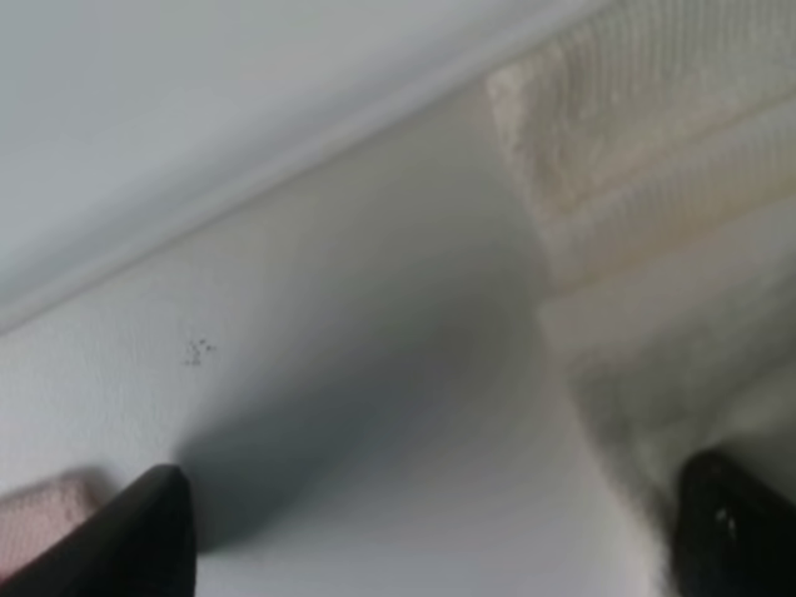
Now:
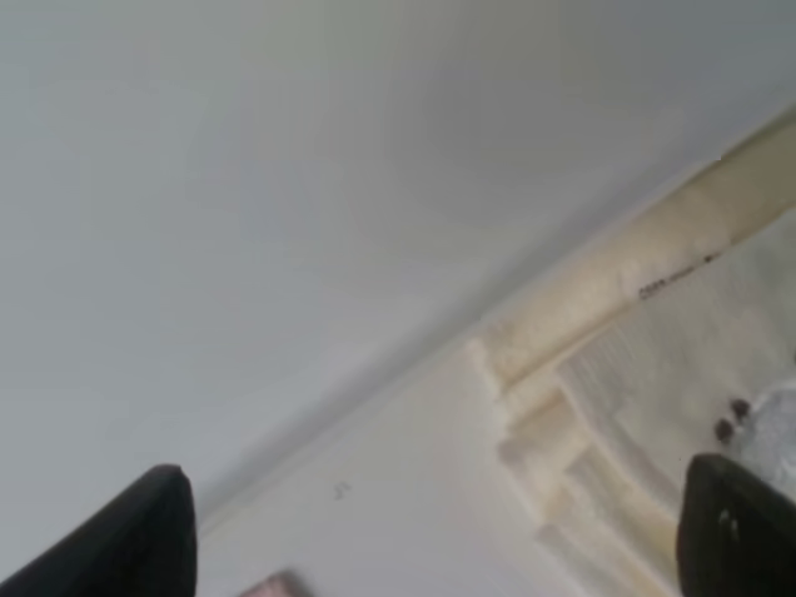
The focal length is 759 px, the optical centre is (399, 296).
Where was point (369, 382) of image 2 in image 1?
[276, 157]
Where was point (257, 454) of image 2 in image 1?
[54, 256]
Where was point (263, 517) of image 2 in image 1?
[60, 369]
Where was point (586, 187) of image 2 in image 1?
out of view
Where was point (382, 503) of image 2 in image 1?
[274, 382]
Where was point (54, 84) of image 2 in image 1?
out of view
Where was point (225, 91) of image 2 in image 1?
out of view
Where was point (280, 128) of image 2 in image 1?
out of view
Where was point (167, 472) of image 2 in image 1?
on the gripper
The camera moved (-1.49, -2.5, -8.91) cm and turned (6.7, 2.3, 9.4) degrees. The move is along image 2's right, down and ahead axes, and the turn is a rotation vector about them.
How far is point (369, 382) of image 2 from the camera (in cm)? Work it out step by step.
In image 1: (276, 157)
Lens distortion: small
Without the rotation = (276, 157) rotated by (-6.7, -2.3, -9.4) degrees = (233, 270)
Shift in x = 233 - 369 = -136 px
Pixels from centre = 233 - 399 = -166 px
Depth = (focal length * move right - pixels from centre * move ahead) / shift = (759 * (-1.49) - (-166) * (-8.91)) / (-136) = (-1130.91 - 1479.06) / (-136) = -2609.97 / (-136) = 19.2 cm
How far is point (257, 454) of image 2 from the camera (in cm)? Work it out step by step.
In image 1: (54, 256)
Lens distortion: small
Without the rotation = (54, 256) rotated by (-6.7, -2.3, -9.4) degrees = (20, 405)
Shift in x = 20 - 257 = -237 px
Pixels from centre = 20 - 399 = -379 px
Depth = (focal length * move right - pixels from centre * move ahead) / shift = (759 * (-1.49) - (-379) * (-8.91)) / (-237) = (-1130.91 - 3376.89) / (-237) = -4507.8 / (-237) = 19.0 cm
